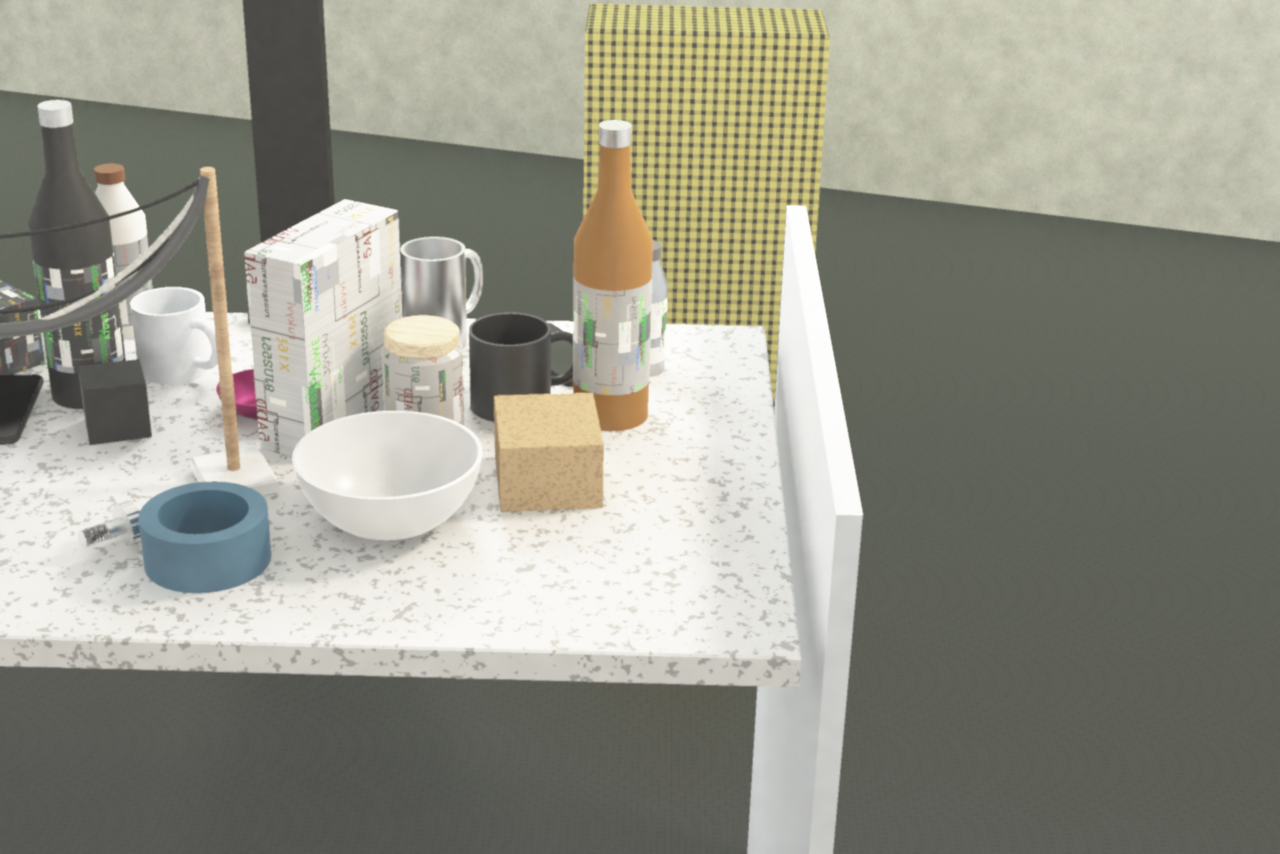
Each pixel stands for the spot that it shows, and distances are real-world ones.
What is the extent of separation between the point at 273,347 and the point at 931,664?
1421 millimetres

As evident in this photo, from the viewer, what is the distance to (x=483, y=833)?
2446 millimetres

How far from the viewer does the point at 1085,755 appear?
2625 millimetres

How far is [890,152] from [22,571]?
11.042ft

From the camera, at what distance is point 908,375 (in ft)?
12.25

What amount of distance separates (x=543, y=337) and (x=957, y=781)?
1.09 m

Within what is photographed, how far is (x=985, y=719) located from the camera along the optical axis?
8.848 feet

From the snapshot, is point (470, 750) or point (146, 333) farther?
point (470, 750)

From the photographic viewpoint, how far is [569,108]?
4826mm

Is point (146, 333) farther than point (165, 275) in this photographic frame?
No

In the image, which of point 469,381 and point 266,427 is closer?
point 266,427

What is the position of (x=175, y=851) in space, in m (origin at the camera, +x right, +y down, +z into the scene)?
(-0.602, 0.550, 2.401)

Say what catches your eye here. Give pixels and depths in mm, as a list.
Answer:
- cube (115, 401): 1764 mm

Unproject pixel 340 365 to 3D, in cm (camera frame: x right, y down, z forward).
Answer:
(-28.4, -5.8, 175.8)

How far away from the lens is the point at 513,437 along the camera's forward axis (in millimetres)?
1667

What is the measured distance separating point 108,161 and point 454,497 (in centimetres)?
348.7

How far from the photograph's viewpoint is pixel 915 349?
12.623 ft

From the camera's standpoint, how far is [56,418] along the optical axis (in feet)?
5.99
